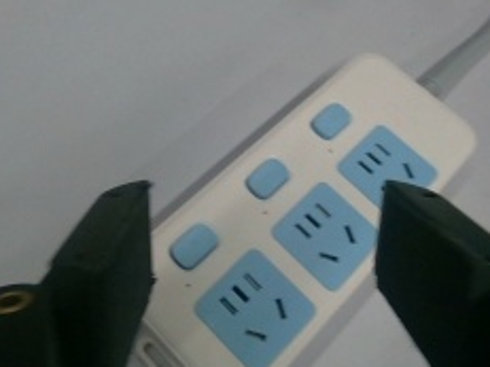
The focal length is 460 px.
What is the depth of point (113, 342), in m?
0.073
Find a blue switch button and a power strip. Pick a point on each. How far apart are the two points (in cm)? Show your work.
Blue switch button: pixel (196, 245), depth ≈ 17.7 cm
Power strip: pixel (264, 245), depth ≈ 18.0 cm
Gap across the image ≈ 2.6 cm
Depth gap = 18.0 - 17.7 = 0.3 cm
Total distance = sqrt(gap across the image^2 + depth gap^2) = sqrt(2.6^2 + 0.3^2) = 2.6 cm
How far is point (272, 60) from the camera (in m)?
0.252
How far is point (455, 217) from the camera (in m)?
0.083
